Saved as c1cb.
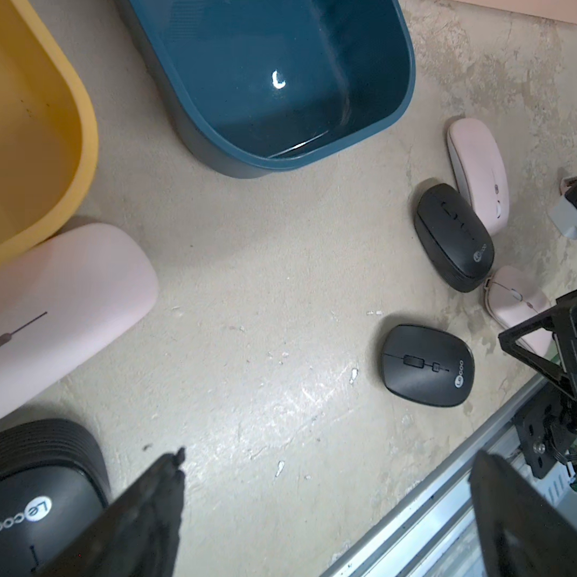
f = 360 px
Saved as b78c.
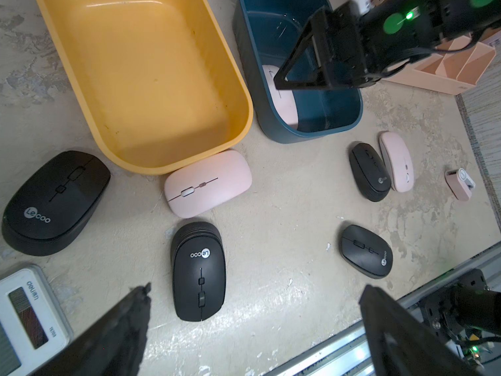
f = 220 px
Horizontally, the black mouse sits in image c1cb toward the right.
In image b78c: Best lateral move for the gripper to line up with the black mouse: left.
